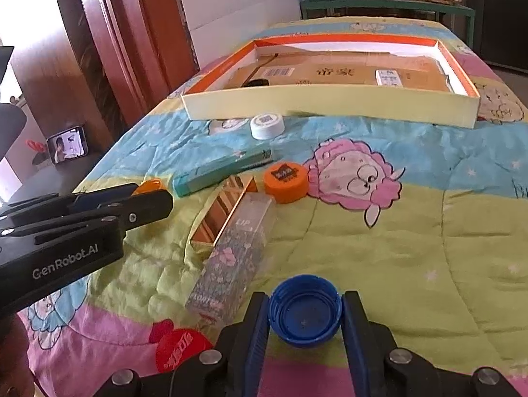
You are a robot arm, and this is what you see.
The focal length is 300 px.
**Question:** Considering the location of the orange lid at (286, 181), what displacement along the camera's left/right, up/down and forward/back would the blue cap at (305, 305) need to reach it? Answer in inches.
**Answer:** left: 0.5, up: 2.4, forward: 2.7

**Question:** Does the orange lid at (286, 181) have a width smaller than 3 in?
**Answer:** yes

